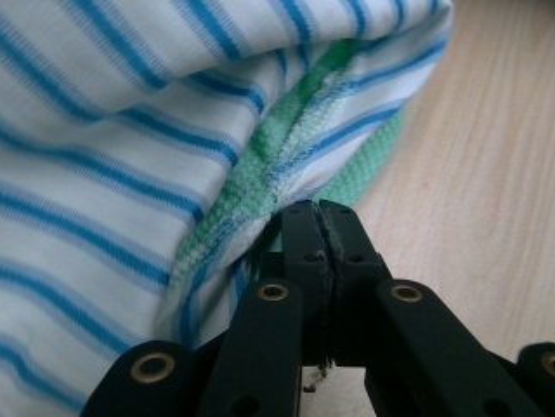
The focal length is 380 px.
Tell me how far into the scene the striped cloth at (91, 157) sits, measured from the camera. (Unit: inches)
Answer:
3.6 in
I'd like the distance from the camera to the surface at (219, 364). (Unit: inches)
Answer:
2.1 in
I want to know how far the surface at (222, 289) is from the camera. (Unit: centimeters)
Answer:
9.0 cm
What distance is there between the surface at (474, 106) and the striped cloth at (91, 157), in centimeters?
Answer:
13.8 cm
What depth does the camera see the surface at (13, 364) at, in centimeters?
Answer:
7.5 cm
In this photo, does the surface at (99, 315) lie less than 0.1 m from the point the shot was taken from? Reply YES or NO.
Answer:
YES
